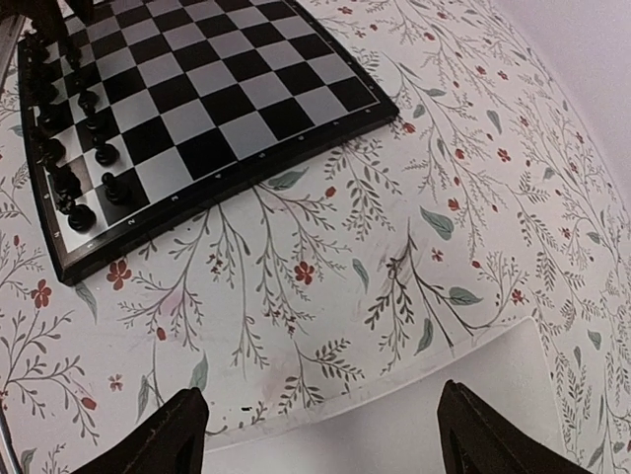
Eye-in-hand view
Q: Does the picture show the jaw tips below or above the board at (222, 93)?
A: below
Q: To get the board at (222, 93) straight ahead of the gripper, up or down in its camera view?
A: up
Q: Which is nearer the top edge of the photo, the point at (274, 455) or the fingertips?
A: the fingertips
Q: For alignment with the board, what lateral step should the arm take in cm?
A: 7.1 centimetres to the left
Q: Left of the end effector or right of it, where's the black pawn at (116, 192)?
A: left
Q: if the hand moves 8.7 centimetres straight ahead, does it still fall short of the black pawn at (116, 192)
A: yes
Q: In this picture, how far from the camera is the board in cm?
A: 23.0 centimetres
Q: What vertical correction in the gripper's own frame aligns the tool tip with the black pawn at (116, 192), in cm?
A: 3.3 centimetres up
